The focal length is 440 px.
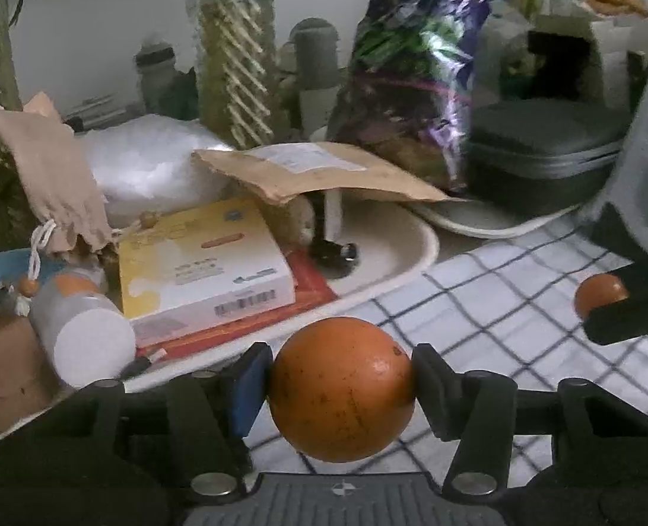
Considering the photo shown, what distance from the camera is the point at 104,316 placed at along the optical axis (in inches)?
8.70

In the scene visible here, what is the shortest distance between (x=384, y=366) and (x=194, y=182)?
0.25m

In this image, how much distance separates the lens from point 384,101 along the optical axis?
356mm

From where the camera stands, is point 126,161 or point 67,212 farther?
point 126,161

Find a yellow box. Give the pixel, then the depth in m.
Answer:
[204,261], 0.282 m

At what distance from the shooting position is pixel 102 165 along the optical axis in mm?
307

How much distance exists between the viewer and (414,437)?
0.21 meters

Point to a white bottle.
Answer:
(79, 332)

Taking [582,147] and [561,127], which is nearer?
[582,147]

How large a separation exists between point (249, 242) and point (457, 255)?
156 mm

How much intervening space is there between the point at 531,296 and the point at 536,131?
158 millimetres

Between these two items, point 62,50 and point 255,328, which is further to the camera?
point 62,50

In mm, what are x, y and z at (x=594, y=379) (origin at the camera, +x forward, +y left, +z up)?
(224, -163, -72)

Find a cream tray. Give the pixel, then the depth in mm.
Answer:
(394, 243), 339 mm

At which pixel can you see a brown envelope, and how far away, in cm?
(311, 172), 26.6 cm

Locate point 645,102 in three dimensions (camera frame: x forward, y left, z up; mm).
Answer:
(307, -295, 147)

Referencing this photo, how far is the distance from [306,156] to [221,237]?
82 millimetres

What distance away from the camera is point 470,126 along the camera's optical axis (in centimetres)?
36.3

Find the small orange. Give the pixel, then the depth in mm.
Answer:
(597,295), 173 mm

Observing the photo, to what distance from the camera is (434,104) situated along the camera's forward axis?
1.120ft

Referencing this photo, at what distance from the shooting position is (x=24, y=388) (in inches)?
7.93

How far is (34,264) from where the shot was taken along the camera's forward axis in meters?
0.21

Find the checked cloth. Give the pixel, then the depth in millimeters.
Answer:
(513, 284), 299 millimeters
